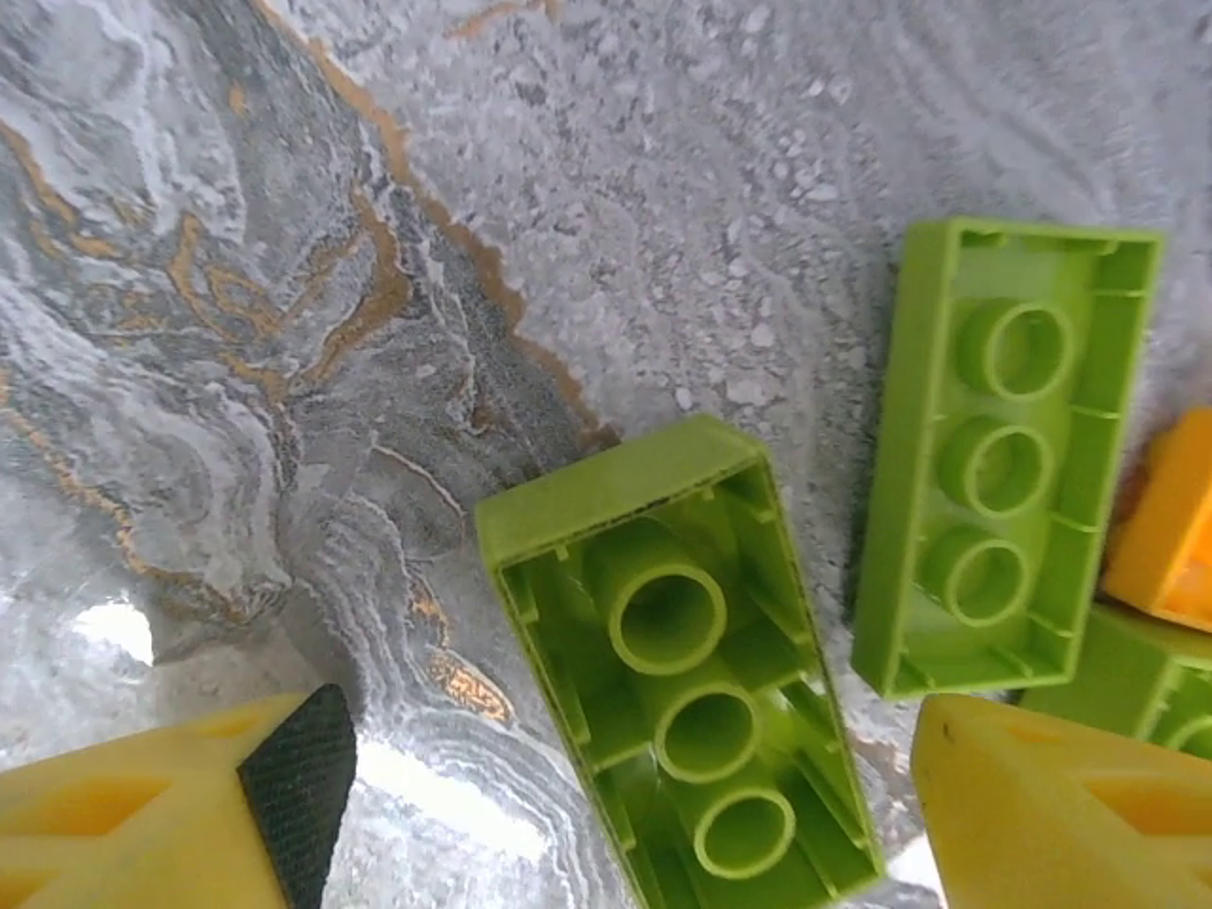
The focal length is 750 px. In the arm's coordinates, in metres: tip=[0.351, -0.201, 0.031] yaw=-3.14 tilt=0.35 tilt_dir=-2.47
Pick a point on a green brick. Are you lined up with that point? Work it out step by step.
Green brick: pixel (1142, 682)
Going straight down, the gripper lands at: (625, 735)
Error right in the picture ≈ 0.073 m
Error up in the picture ≈ 0.000 m
Picture right, in the arm's axes = (cos(yaw), sin(yaw)) = (cos(-3.14), sin(-3.14)) = (-1.000, -0.002)
Picture up, in the arm's axes = (-sin(yaw), cos(yaw)) = (0.002, -1.000)
Move = error right × picture right + error up × picture up = 0.073 × (-1.000, -0.002) + 0.000 × (0.002, -1.000) = (-0.073, 0.000) m
Goal = tip + move = (0.351, -0.201) + (-0.073, 0.000) = (0.278, -0.201) m
Length of the move = √((-0.073)² + 0.000²) = 0.073 m
Lined up (within 0.02 m)? 0.073 ≥ 0.02, so no
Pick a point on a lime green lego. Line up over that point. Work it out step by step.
Lime green lego: pixel (641, 563)
Going straight down, the gripper lands at: (625, 735)
Error right in the picture ≈ 0.000 m
Error up in the picture ≈ 0.025 m
Picture right, in the arm's axes = (cos(yaw), sin(yaw)) = (cos(-3.14), sin(-3.14)) = (-1.000, -0.002)
Picture up, in the arm's axes = (-sin(yaw), cos(yaw)) = (0.002, -1.000)
Move = error right × picture right + error up × picture up = 0.000 × (-1.000, -0.002) + 0.025 × (0.002, -1.000) = (0.000, -0.025) m
Goal = tip + move = (0.351, -0.201) + (0.000, -0.025) = (0.351, -0.226) m
Length of the move = √(0.000² + (-0.025)²) = 0.025 m
Lined up to begin with (within 0.02 m)? 0.025 ≥ 0.02, so no
